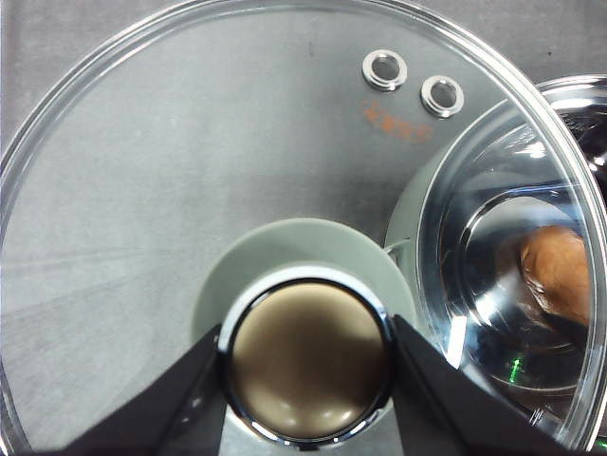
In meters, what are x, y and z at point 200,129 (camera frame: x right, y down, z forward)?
(-0.116, -0.098, 0.433)

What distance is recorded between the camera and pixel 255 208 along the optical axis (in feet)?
1.371

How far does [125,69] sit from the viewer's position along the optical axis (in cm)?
44.7

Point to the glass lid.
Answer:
(285, 142)

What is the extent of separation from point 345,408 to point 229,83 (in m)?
0.405

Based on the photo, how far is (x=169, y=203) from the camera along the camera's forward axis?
16.60 inches

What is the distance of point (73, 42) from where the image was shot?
454mm

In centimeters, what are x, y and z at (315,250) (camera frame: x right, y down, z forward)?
(0.0, 0.6, 11.5)

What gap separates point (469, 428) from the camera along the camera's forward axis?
6.4 centimetres

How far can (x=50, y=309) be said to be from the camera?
408mm

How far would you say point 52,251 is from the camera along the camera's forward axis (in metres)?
0.417

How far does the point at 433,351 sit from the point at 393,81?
389mm

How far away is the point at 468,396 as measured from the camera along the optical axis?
0.241ft

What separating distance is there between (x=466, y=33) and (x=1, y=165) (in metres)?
0.192

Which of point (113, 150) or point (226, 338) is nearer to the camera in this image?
point (226, 338)

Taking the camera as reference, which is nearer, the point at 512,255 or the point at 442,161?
the point at 442,161

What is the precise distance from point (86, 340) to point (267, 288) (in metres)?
0.378

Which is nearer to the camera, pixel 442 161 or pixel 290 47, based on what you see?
pixel 442 161
